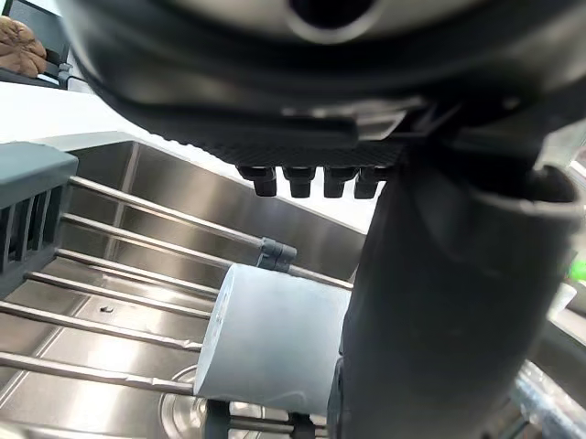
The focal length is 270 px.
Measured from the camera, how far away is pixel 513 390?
0.617 ft

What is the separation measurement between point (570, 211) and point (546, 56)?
22 millimetres

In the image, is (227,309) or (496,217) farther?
(227,309)

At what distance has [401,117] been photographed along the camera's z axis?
0.049m

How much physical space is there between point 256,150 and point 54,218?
0.186 metres

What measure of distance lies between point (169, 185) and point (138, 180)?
33 millimetres

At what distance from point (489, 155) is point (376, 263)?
0.029 m

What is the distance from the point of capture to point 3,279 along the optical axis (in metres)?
0.139

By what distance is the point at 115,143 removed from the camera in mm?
280

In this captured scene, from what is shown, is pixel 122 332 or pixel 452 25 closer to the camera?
pixel 452 25

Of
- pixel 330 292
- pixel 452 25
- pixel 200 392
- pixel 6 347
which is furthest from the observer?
pixel 6 347

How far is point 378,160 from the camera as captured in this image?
0.214 feet

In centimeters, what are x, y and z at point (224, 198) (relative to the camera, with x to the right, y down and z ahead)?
(-10.4, -4.6, 35.4)

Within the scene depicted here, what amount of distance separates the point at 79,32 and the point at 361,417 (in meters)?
0.097

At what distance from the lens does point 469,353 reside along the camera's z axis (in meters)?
0.050

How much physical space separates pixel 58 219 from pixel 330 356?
0.629 feet

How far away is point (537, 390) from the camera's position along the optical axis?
0.598 feet

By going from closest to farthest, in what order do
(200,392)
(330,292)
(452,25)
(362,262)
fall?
(452,25)
(362,262)
(200,392)
(330,292)

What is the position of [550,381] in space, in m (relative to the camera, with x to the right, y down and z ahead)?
(0.175, 0.105, 0.191)

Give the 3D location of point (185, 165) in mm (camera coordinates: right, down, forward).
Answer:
(-146, -83, 334)

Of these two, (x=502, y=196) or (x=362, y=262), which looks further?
(x=362, y=262)

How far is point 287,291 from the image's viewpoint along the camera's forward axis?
149mm

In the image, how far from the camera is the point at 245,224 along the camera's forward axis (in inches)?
14.56
